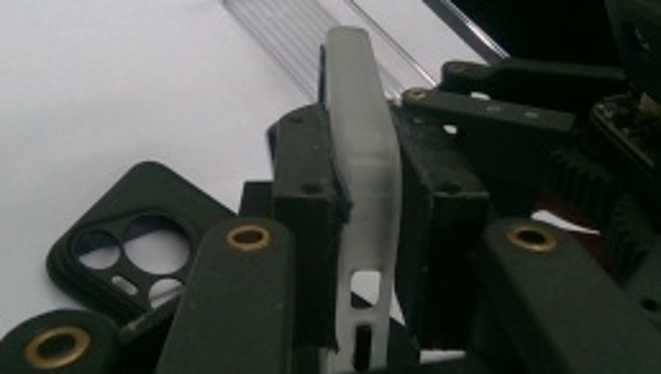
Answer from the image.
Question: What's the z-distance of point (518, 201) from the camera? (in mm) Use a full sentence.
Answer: The distance from the camera to point (518, 201) is 162 mm.

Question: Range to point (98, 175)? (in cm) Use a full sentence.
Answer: Point (98, 175) has a depth from the camera of 26 cm.

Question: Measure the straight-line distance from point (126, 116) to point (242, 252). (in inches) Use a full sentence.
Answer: The 3D distance between point (126, 116) and point (242, 252) comes to 10 in.

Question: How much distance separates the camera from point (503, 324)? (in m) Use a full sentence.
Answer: Along the camera's viewing axis, point (503, 324) is 0.07 m out.

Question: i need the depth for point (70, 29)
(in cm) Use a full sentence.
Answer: The distance between the lens and point (70, 29) is 31 cm.

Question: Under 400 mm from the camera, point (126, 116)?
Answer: yes

